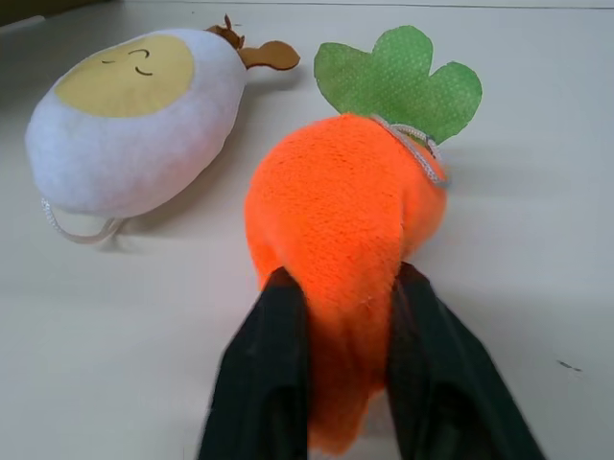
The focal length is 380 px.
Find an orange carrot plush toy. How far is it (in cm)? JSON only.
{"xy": [346, 196], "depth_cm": 8.2}
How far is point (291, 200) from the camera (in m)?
0.086
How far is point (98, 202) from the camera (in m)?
0.128
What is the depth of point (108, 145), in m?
0.126
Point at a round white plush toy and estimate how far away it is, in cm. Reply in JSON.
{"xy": [137, 119], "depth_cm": 13.0}
